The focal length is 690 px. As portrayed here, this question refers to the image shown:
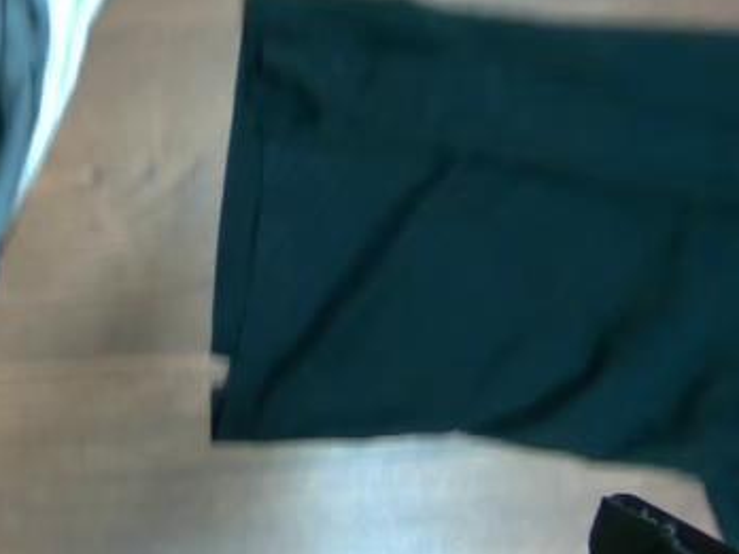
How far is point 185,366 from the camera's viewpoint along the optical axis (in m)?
0.425

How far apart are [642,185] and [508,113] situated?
3.86 inches

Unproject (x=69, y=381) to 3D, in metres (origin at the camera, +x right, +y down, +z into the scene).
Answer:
(-0.190, 0.066, 0.413)

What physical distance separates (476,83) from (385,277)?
5.42 inches

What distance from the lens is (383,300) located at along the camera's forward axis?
0.444 meters

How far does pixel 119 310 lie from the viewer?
1.377 feet

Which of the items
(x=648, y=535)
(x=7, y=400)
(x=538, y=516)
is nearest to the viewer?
(x=648, y=535)

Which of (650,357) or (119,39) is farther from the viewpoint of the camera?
(650,357)

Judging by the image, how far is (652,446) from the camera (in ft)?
1.530

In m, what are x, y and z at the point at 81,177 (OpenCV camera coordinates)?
(-0.184, -0.064, 0.419)

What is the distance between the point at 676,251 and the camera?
474mm

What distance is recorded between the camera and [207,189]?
43.1cm

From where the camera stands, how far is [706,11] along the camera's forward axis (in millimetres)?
485

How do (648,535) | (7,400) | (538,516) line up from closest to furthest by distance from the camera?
1. (648,535)
2. (7,400)
3. (538,516)

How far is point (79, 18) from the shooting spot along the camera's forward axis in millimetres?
409

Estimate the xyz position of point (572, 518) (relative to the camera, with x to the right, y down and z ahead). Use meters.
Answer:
(0.126, 0.153, 0.458)

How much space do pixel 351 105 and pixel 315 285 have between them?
11.8cm

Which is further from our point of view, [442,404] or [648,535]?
[442,404]

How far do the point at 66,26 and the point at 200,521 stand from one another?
0.319 m

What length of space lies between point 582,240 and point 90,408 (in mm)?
331

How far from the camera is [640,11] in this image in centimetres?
47.8

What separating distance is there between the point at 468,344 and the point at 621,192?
5.51 inches
